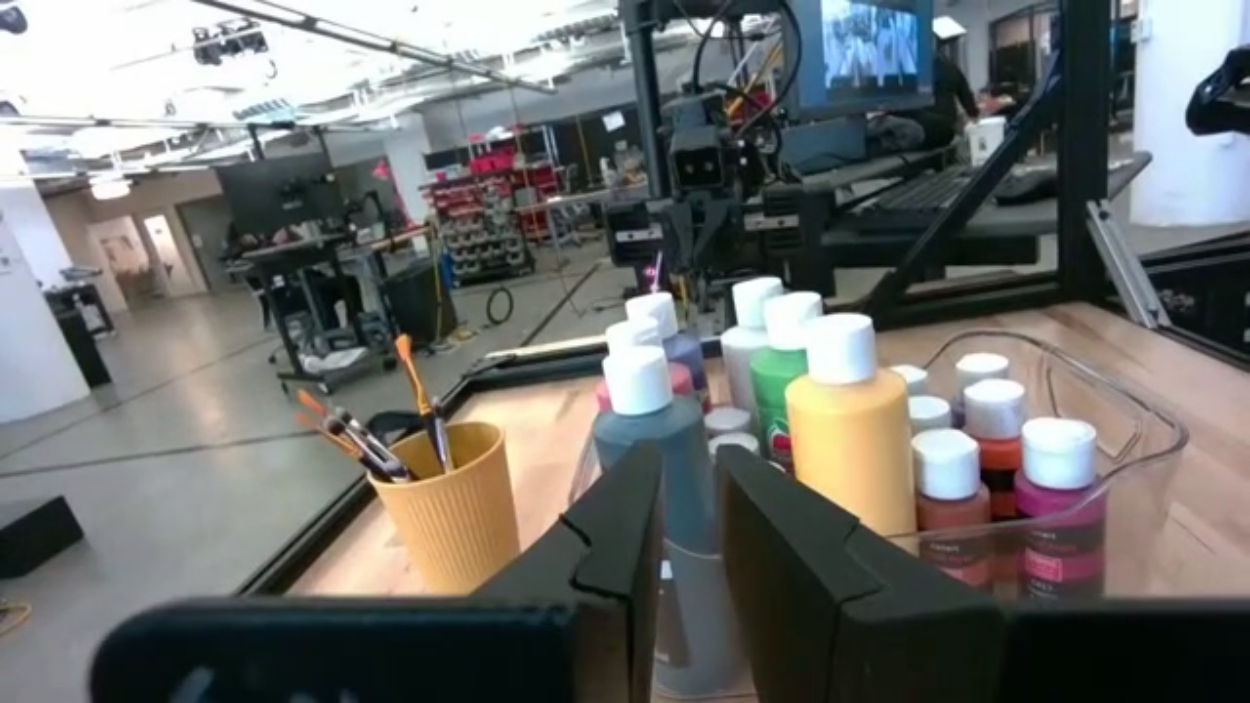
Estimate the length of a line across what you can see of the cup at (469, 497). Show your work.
Real size: about 6.8 cm
Opposite edges: (400, 534), (509, 477)
Size in pixels = sqrt((509 - 400)^2 + (534 - 477)^2) = 123 px
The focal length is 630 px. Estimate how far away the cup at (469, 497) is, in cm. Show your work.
Depth = focal length * real size / size in pixels = 630 * 6.8 / 123 = 34.8 cm
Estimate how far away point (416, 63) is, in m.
4.26
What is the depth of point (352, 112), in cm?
431.7
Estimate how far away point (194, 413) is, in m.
3.19
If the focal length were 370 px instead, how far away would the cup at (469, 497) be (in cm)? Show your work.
Depth = focal length * real size / size in pixels = 370 * 6.8 / 123 = 20.5 cm
